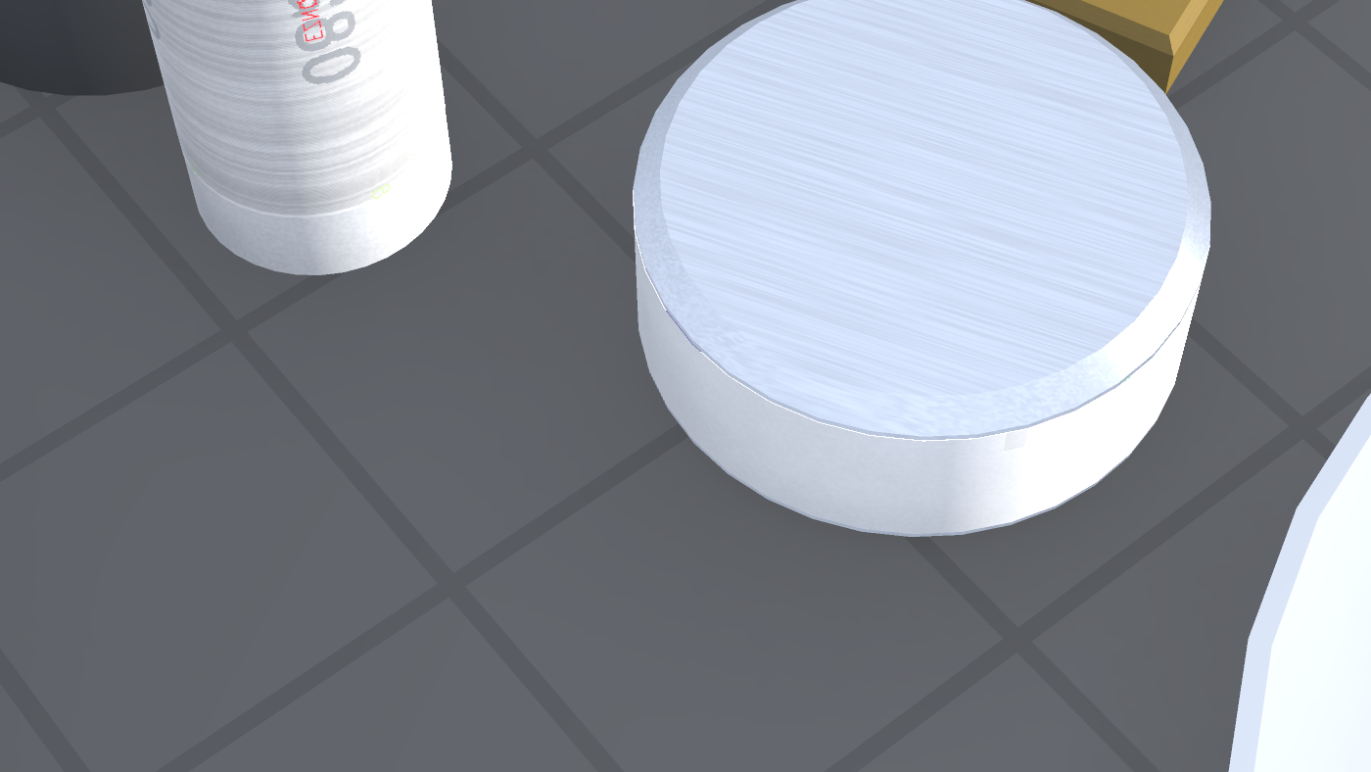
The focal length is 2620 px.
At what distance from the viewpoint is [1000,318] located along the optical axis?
369 mm

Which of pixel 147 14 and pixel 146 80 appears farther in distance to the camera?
pixel 146 80

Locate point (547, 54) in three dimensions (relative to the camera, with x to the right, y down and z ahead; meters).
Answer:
(-0.023, -0.056, 0.443)

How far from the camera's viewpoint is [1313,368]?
40.6 centimetres

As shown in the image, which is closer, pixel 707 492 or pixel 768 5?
pixel 707 492

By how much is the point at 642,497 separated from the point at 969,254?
62mm

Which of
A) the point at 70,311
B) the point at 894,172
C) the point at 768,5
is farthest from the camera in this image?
the point at 768,5

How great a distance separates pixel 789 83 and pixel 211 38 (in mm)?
86

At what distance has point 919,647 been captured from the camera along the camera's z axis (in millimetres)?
379

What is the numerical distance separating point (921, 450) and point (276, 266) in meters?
0.11

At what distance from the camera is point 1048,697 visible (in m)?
0.37

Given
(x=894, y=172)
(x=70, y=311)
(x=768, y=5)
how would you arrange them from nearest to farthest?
1. (x=894, y=172)
2. (x=70, y=311)
3. (x=768, y=5)

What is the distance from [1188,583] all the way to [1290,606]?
5.3 cm

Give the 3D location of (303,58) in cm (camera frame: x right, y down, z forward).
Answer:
(-5.5, -4.7, 37.5)

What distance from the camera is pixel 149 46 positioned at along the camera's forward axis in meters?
0.43

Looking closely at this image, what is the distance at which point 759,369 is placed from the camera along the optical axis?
36.7 cm

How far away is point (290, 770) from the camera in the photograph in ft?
1.21

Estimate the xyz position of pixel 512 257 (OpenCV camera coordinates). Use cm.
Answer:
(-2.8, -2.1, 41.9)

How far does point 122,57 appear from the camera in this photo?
1.419ft

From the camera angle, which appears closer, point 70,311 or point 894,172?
point 894,172

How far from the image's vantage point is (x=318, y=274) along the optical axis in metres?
0.42

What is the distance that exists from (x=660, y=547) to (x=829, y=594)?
26mm

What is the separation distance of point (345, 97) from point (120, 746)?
99mm
